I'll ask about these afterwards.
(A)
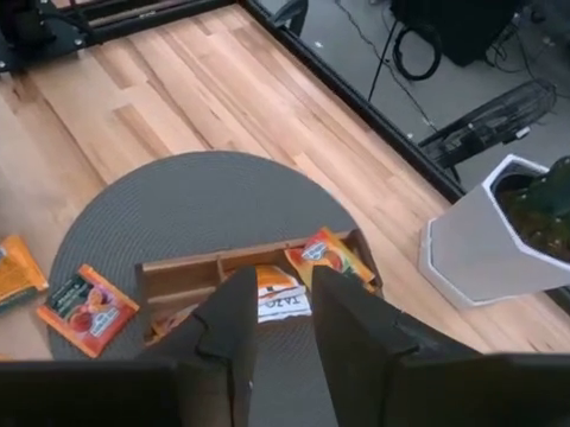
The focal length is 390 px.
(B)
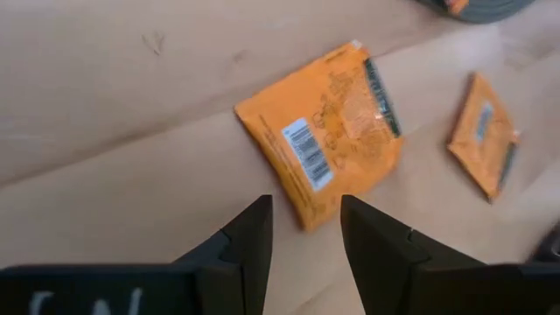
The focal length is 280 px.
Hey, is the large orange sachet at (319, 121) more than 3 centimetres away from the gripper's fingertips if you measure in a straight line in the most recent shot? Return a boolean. true
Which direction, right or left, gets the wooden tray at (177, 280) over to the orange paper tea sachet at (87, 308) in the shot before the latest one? left
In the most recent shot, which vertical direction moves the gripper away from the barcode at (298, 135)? down
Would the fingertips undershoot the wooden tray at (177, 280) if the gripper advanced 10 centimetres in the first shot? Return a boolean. true
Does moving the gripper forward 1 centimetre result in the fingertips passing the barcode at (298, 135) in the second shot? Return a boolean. false
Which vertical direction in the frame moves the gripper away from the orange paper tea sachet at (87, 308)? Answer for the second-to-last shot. up
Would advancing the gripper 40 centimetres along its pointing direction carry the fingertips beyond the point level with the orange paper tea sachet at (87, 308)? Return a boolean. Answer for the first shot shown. true
